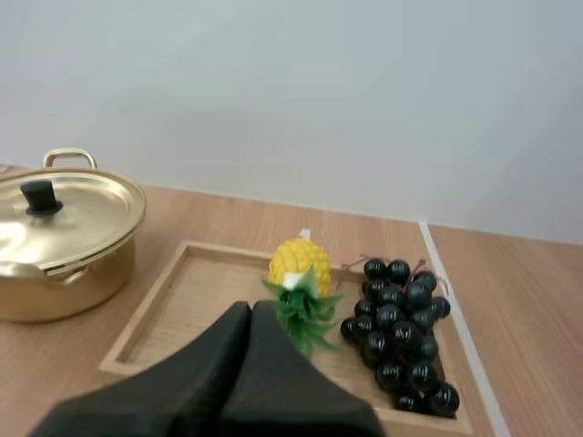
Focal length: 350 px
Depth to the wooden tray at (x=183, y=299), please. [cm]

Roughly 33.0 cm.

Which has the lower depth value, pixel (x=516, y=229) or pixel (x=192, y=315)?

Pixel (x=192, y=315) is closest.

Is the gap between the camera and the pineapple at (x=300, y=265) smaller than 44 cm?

yes

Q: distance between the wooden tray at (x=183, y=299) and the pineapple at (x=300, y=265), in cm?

Roughly 11.8 cm in a straight line.

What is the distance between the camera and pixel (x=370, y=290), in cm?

31.9 cm or so.

